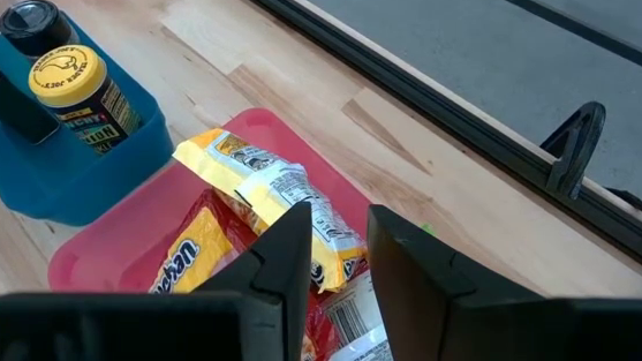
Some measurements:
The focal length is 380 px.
- What offset, measured in the gripper's frame, separates the fingertips from the yellow-lidded jar?
1) left: 169 mm, up: 10 mm and forward: 156 mm
2) right: 169 mm, up: 10 mm and forward: 156 mm
- 1
- How big is the sideways gap from the hand to the yellow snack packet at (244, 171), and which way?
1) left: 44 mm
2) right: 44 mm
- 1
- Still short of the yellow snack packet at (244, 171) after the jaws advance 150 mm straight ahead?
1) Yes
2) No
- 2
